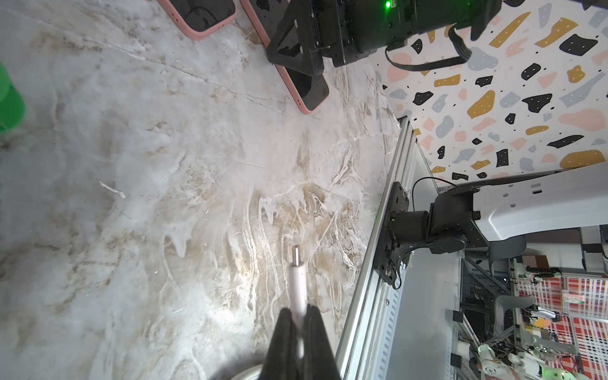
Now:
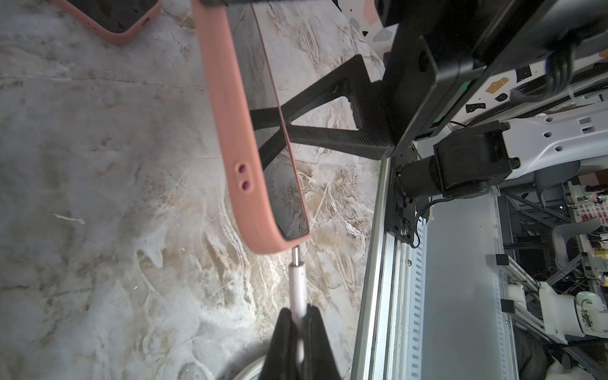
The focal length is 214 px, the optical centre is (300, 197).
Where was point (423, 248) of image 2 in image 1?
[400, 291]
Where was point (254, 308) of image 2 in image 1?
[254, 316]
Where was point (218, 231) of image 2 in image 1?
[238, 234]
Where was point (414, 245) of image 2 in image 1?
[396, 286]
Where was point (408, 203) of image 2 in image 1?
[395, 247]
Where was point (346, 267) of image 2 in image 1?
[336, 294]
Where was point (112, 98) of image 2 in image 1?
[176, 85]
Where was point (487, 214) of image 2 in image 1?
[452, 272]
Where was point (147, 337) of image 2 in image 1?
[155, 324]
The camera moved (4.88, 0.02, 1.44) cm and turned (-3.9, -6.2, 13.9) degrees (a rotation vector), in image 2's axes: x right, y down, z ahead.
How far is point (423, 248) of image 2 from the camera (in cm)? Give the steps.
Match in image 1: (400, 291)
Lens distortion: small, but non-square pixels can throw off triangulation
Depth ≈ 40.1 cm
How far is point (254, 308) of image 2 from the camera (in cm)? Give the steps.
Match in image 1: (254, 316)
Lens distortion: small, but non-square pixels can throw off triangulation
Depth ≈ 21.0 cm
